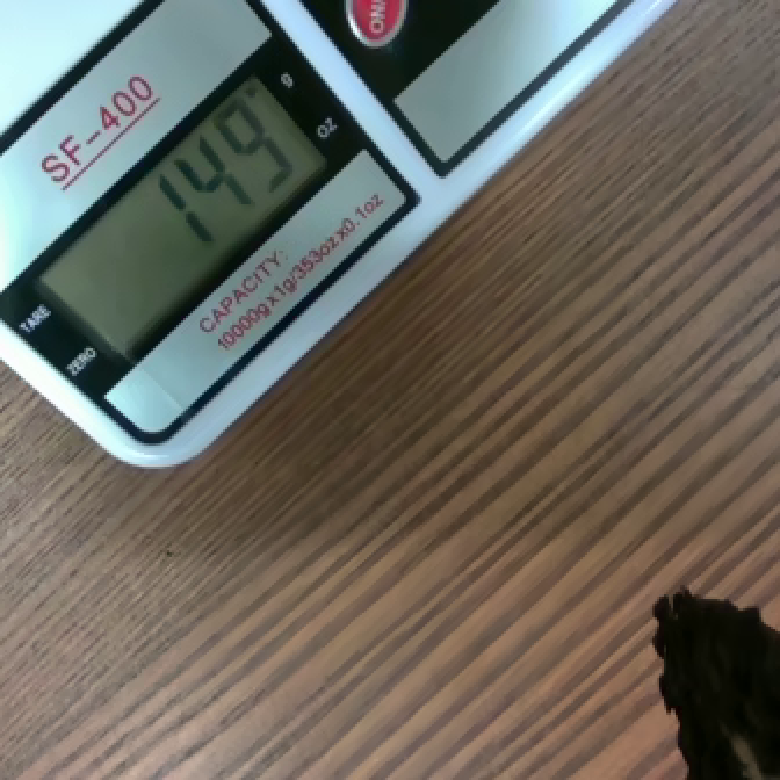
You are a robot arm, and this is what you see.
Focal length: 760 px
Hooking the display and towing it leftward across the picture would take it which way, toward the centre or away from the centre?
away from the centre
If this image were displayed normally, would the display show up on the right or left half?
left
